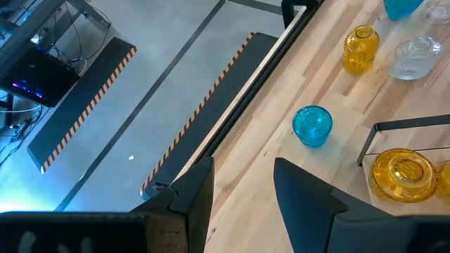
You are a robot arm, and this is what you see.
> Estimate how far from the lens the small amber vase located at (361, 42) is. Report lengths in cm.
42.9 centimetres
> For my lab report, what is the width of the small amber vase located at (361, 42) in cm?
6.1 centimetres
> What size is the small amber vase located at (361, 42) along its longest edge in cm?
10.2 centimetres
